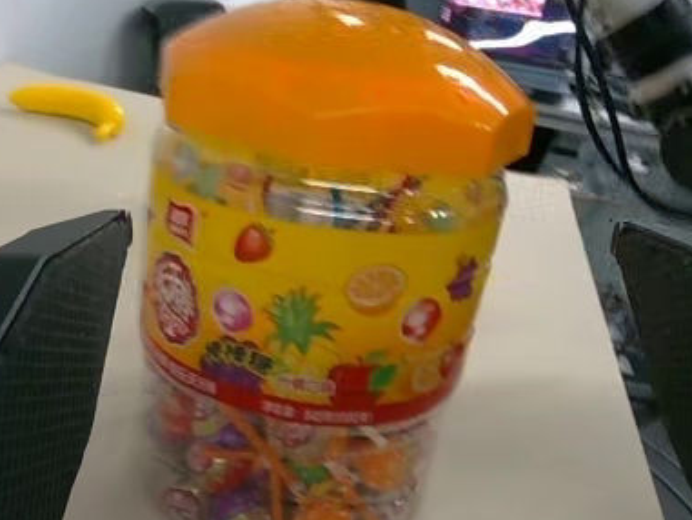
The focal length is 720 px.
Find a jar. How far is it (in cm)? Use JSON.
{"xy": [335, 146], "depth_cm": 20.7}
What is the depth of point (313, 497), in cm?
25.5
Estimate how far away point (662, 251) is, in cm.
9.1
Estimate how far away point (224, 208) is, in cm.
22.5
